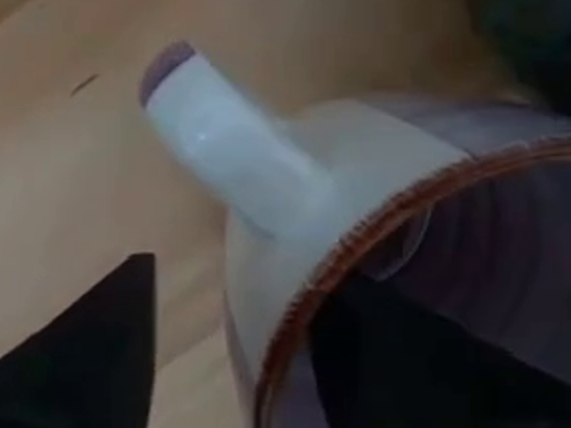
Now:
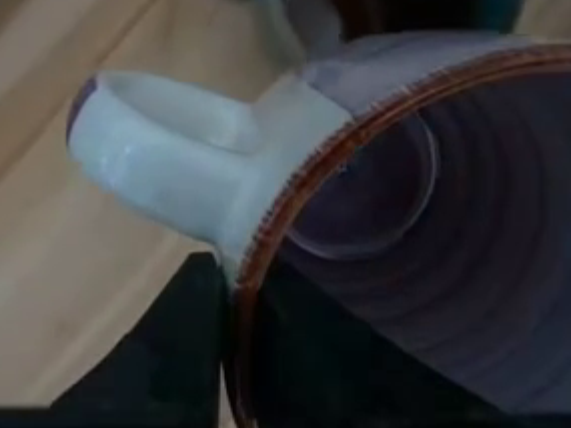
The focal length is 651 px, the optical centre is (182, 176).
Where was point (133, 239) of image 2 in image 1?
[142, 241]
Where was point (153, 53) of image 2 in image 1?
out of view
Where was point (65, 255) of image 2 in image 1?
[14, 245]
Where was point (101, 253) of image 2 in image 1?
[80, 254]
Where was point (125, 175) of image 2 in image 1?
moved
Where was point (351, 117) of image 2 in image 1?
moved
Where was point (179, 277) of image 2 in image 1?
on the gripper
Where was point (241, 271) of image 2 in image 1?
on the gripper
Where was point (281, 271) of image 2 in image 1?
on the gripper
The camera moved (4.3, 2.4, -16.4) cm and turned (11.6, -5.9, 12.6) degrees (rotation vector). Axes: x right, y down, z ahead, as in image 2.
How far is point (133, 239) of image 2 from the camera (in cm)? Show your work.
In image 1: (142, 241)
Lens distortion: small
With the camera's turn undone = (142, 241) rotated by (-11.6, 5.9, -12.6) degrees = (239, 378)
Disparity in y = 378 − 239 = 139 px
Pixels from centre = 378 − 176 = 202 px
Depth = (focal length × move down − pixels from centre × move ahead) / disparity = (651 × 2.4 − 202 × (-16.4)) / 139 = (1562.4 − (-3312.8)) / 139 = 4875.2 / 139 = 35.1 cm
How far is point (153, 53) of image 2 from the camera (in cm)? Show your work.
In image 1: out of view, so can't triangulate
Estimated depth ≈ 34.1 cm
